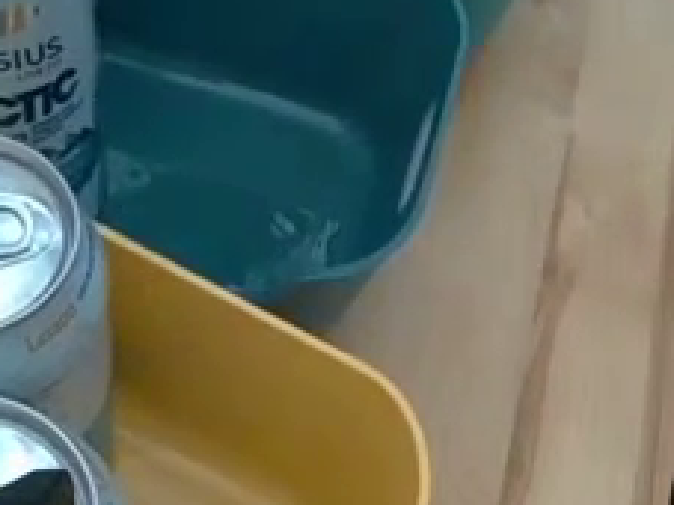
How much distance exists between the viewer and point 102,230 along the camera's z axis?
0.859ft

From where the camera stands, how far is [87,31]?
0.916 feet

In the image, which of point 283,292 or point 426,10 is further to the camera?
point 426,10

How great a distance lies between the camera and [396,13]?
36.2 centimetres

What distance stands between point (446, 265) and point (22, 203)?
20.1cm

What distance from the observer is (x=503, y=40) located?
0.46 m

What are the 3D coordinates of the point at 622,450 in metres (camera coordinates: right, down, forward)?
(0.104, 0.072, 0.348)

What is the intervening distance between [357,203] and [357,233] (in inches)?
0.56

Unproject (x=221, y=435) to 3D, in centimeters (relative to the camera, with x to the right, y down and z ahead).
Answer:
(-3.7, 5.9, 30.4)

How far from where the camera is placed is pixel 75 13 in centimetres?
26.7

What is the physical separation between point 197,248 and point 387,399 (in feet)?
0.43

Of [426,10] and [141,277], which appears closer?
[141,277]

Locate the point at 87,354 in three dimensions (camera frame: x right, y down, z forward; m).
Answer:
(-0.059, 0.024, 0.223)

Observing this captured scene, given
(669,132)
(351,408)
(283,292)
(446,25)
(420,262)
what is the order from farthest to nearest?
(669,132) → (420,262) → (446,25) → (283,292) → (351,408)

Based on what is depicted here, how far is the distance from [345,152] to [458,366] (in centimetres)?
10.0

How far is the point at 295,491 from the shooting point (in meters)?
0.30

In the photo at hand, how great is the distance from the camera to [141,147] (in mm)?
379

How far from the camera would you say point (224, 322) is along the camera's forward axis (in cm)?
26.5

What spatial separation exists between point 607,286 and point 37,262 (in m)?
0.25

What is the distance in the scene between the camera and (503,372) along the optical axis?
0.36 m

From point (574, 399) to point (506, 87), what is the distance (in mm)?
153

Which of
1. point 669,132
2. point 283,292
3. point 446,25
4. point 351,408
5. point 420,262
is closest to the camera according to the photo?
point 351,408

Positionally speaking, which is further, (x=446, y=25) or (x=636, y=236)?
(x=636, y=236)
